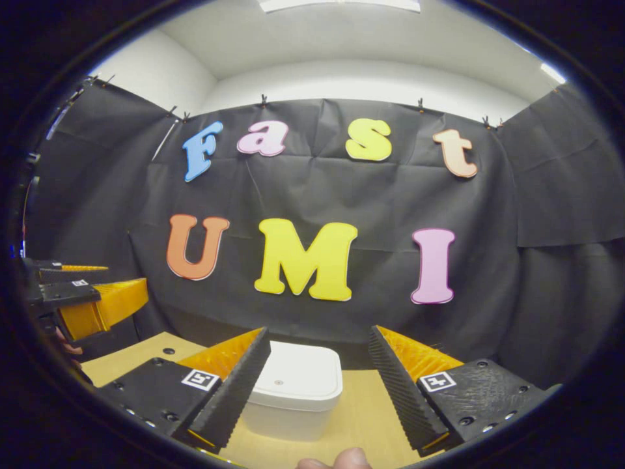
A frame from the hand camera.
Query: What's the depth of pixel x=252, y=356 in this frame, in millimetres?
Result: 100 millimetres
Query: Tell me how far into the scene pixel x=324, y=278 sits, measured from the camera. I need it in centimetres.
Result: 68.0 centimetres
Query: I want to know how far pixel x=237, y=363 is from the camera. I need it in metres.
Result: 0.087 metres
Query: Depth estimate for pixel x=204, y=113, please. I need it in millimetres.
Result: 932 millimetres
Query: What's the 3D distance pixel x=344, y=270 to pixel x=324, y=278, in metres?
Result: 0.071 metres
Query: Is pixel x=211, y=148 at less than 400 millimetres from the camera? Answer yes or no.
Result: No
